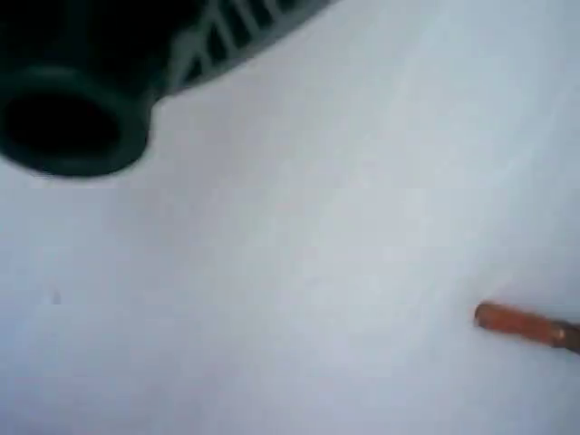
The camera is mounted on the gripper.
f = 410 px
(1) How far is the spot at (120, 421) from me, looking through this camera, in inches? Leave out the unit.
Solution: 9.6
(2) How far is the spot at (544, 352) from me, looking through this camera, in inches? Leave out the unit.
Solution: 9.7
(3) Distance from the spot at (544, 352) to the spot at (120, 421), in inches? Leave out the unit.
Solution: 10.0
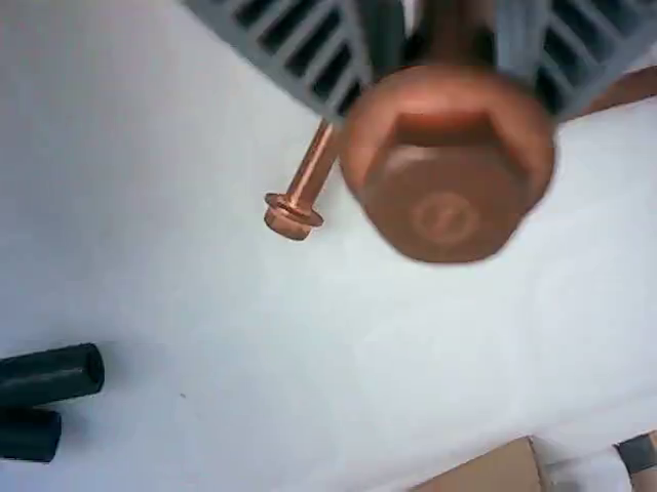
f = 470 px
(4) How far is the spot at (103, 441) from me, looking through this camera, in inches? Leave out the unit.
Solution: 11.2
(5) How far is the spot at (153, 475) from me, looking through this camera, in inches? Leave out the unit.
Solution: 11.0
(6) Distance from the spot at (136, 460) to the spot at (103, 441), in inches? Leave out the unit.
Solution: 0.9
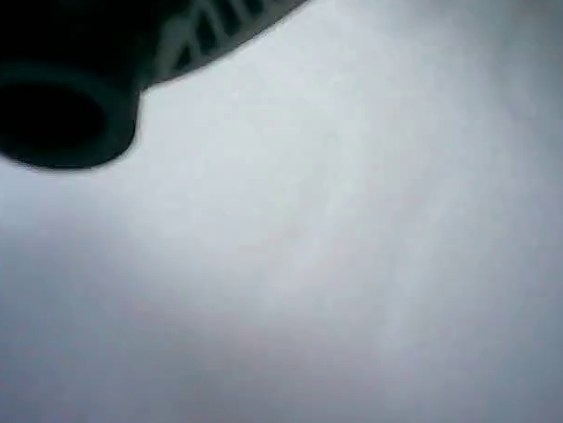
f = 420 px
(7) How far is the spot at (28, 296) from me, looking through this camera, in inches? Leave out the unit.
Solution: 7.6
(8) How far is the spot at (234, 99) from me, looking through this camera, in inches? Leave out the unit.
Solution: 6.3
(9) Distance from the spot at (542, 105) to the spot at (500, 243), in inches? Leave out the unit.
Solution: 2.4
